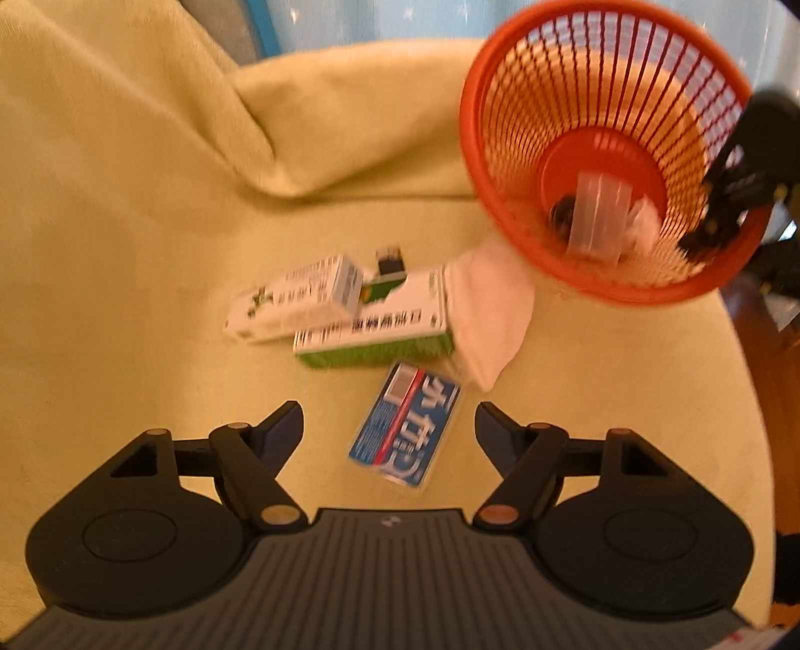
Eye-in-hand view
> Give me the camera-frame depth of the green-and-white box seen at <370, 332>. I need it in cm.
The green-and-white box seen at <370, 332> sits about 25 centimeters away.
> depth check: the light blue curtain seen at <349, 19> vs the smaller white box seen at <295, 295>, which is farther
The light blue curtain is further away.
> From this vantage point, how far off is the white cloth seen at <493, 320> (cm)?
Estimated at 25 centimeters.
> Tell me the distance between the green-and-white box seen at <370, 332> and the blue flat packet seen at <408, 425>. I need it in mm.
They're about 67 millimeters apart.
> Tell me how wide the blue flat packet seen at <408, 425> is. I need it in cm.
Something like 5 centimeters.
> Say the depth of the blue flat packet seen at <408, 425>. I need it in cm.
Around 23 centimeters.
